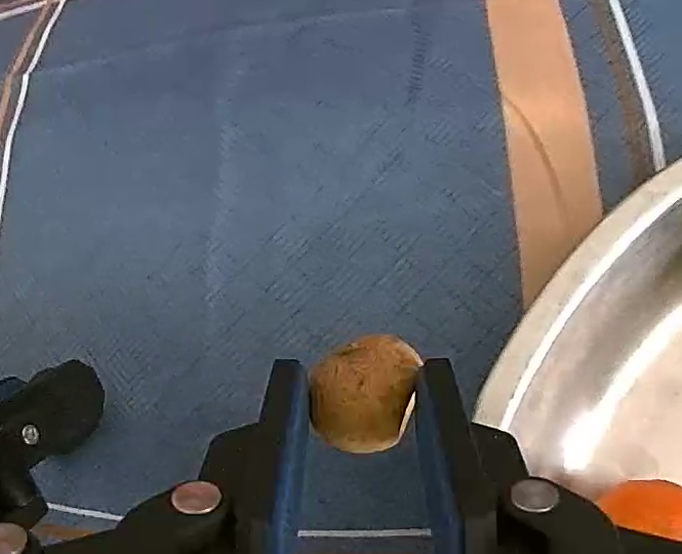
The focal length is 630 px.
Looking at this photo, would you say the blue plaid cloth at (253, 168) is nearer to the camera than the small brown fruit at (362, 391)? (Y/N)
N
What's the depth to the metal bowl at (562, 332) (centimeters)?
13.6 centimeters
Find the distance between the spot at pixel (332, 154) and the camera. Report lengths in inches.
7.7 inches
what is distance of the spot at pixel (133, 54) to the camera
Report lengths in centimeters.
23.4 centimeters
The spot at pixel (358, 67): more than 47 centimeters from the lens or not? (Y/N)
N
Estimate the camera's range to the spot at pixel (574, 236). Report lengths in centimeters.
16.7 centimeters
